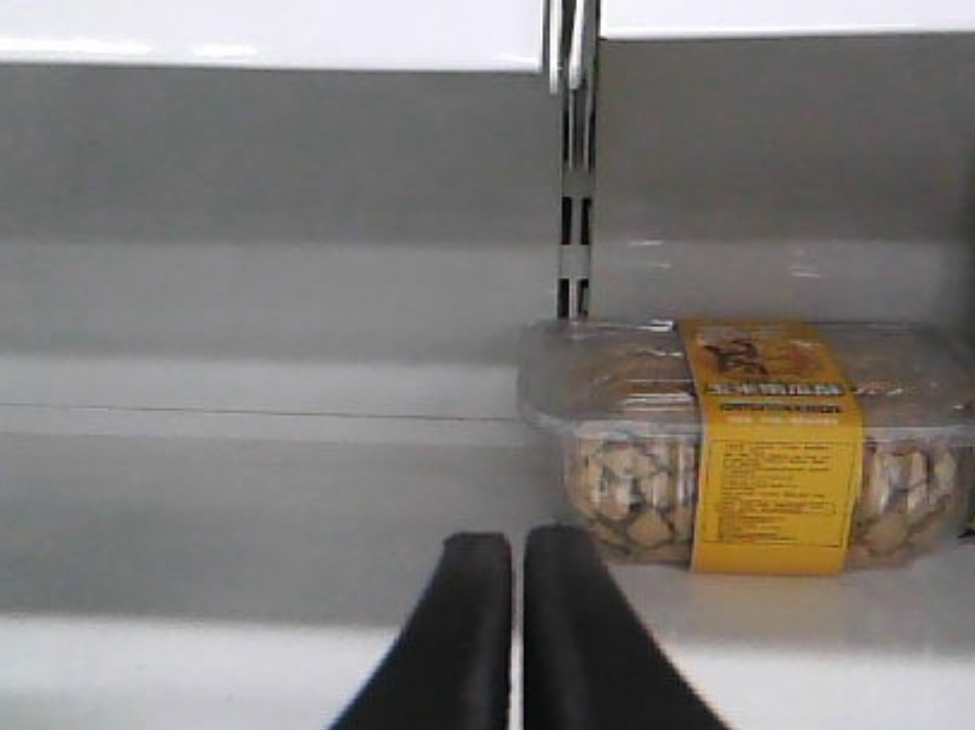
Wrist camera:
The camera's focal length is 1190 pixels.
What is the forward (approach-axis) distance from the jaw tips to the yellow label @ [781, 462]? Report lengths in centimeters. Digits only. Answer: 38.4
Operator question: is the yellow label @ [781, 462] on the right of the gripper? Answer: Yes
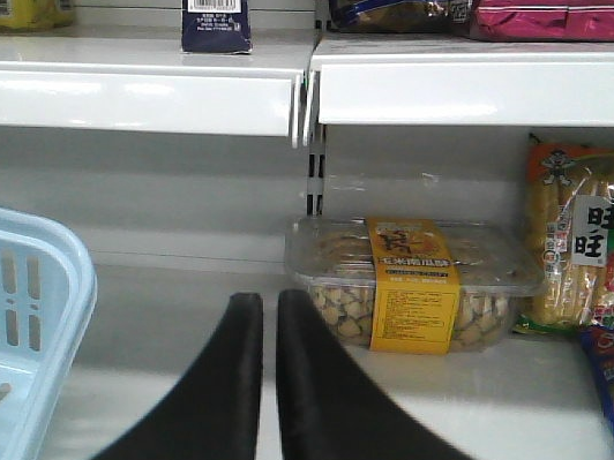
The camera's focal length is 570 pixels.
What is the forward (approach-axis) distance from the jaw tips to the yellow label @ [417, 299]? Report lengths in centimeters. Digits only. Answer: 34.5
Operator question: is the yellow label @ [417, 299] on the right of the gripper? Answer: Yes
